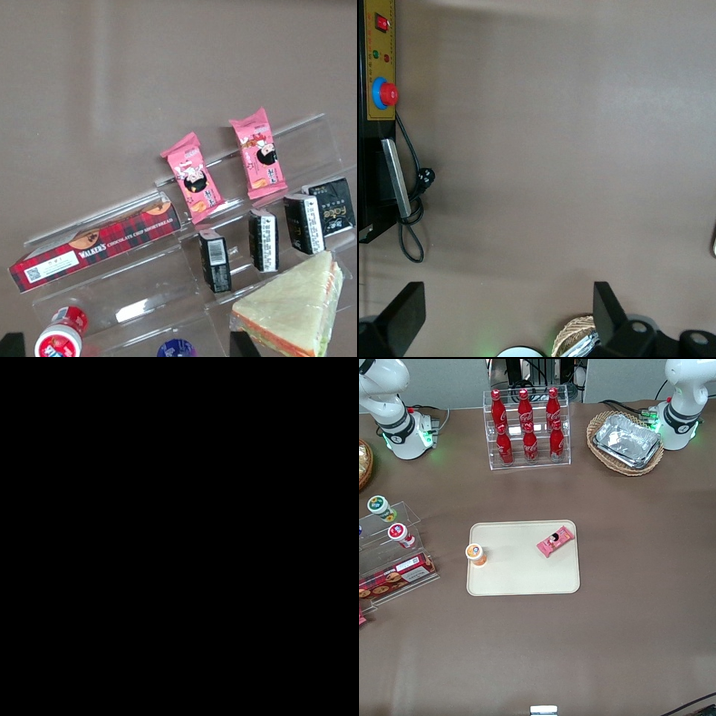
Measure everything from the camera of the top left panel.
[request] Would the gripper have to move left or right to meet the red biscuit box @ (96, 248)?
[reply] Left.
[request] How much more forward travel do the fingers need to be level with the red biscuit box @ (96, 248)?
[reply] Roughly 0.314 m.
